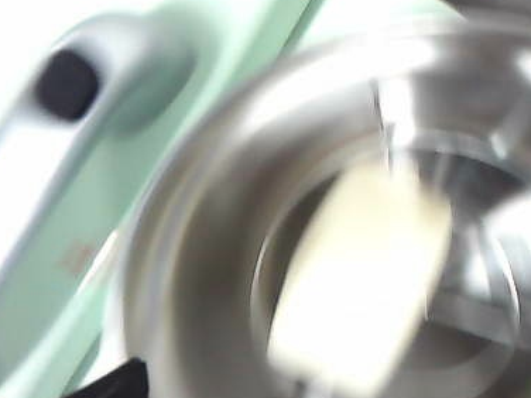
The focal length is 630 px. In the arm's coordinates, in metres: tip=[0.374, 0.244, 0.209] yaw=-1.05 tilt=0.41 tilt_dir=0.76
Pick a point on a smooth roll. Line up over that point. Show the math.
Smooth roll: at (359, 277)
Where the gripper would land: (376, 339)
Error right in the image ≈ -0.005 m
Error up in the image ≈ 0.017 m
Image right, in the arm's axes = (cos(yaw), sin(yaw)) = (cos(-1.05), sin(-1.05)) = (0.498, -0.867)
Image up, in the arm's axes = (-sin(yaw), cos(yaw)) = (0.867, 0.498)
Move = error right × image right + error up × image up = -0.005 × (0.498, -0.867) + 0.017 × (0.867, 0.498) = (0.012, 0.013) m
Goal = tip + move = (0.374, 0.244) + (0.012, 0.013) = (0.386, 0.257) m
Distance to move = √(0.012² + 0.013²) = 0.018 m
Lined up before moving (within 0.02 m)? 0.018 < 0.02, so yes
